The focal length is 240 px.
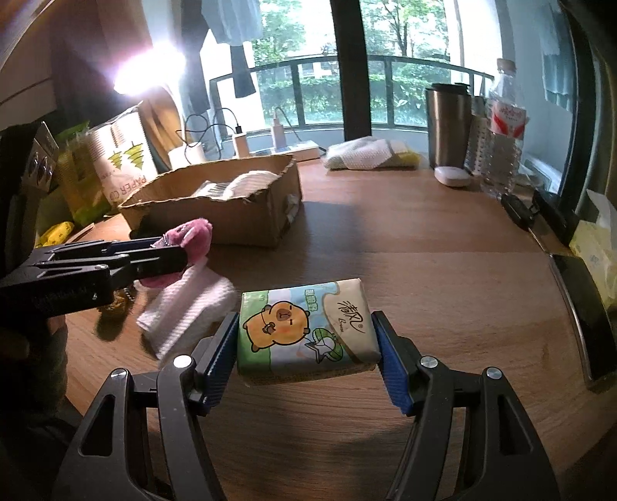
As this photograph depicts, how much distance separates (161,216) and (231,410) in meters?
0.234

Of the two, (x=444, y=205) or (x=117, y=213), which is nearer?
(x=444, y=205)

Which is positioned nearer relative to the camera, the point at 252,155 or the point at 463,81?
the point at 252,155

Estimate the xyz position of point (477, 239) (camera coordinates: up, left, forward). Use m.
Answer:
(0.014, -0.199, 0.221)

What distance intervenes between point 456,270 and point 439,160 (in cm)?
26.7

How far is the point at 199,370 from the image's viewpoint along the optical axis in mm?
71

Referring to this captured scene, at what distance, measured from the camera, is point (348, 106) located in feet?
1.707

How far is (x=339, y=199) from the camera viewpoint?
1.074ft

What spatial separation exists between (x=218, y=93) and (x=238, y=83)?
58.8cm

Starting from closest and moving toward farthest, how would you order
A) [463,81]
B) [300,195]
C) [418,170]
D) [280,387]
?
[280,387]
[300,195]
[418,170]
[463,81]

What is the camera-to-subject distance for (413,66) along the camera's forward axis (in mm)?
1356

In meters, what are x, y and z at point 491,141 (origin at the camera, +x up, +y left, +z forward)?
(0.168, -0.285, 0.249)

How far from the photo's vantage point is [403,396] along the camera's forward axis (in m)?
0.065

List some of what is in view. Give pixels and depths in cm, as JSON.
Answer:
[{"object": "steel tumbler", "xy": [449, 123], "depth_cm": 30.8}, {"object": "wooden table", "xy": [423, 269], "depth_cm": 20.4}, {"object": "tissue pack", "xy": [304, 332], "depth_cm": 10.1}]

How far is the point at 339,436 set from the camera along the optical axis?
111 millimetres

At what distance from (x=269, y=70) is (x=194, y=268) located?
6.309ft

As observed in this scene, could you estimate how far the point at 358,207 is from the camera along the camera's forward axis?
0.999 feet

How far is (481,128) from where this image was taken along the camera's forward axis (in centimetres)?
28.3
